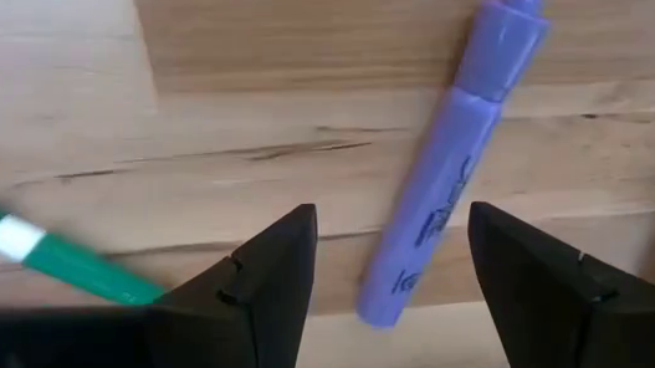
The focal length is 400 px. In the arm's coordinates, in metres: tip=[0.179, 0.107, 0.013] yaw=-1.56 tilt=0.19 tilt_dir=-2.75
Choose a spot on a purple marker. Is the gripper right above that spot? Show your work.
Purple marker: pixel (453, 162)
Where the gripper would land: (384, 157)
Error right in the image ≈ 0.020 m
Error up in the image ≈ 0.005 m
Image right, in the arm's axes = (cos(yaw), sin(yaw)) = (cos(-1.56), sin(-1.56)) = (0.011, -1.000)
Image up, in the arm's axes = (-sin(yaw), cos(yaw)) = (1.000, 0.011)
Move = error right × image right + error up × image up = 0.020 × (0.011, -1.000) + 0.005 × (1.000, 0.011) = (0.005, -0.020) m
New position = tip + move = (0.179, 0.107) + (0.005, -0.020) = (0.184, 0.087) m
Length of the move = √(0.005² + (-0.020)²) = 0.021 m
Lined up (within 0.02 m)? 0.021 ≥ 0.02, so no
